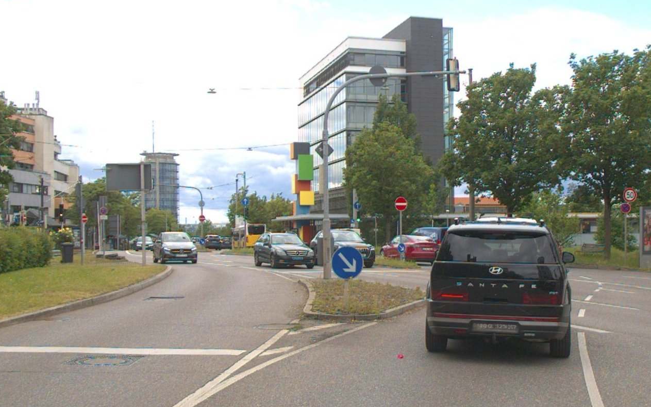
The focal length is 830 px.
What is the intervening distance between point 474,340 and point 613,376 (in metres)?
1.69

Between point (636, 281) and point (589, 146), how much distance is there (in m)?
10.8

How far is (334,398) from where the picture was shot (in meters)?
8.12

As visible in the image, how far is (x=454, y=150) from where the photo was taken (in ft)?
151

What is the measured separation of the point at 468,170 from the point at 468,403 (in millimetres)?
38451

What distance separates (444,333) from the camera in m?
9.89

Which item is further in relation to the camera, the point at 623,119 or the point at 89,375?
the point at 623,119

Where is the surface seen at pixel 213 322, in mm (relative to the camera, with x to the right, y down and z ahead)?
(-2061, 2079, 15472)

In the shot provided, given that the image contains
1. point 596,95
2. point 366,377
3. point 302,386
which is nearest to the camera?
point 302,386

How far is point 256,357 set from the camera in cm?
1090

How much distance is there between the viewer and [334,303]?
17.4m

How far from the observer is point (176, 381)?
9.11m

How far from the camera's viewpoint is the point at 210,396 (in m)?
8.28

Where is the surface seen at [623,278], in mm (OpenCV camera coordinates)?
(10850, 2597, 29494)

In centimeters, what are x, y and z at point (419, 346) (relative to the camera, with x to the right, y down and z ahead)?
(138, 199, 1204)

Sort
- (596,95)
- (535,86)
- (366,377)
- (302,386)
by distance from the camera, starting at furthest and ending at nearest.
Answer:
1. (535,86)
2. (596,95)
3. (366,377)
4. (302,386)

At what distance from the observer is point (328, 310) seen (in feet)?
52.0

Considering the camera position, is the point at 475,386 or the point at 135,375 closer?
the point at 475,386

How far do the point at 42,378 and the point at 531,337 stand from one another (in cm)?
551

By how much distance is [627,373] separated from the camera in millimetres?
9916

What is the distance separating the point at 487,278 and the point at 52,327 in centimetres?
840

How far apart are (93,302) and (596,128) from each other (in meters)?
25.6

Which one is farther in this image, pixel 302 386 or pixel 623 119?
pixel 623 119
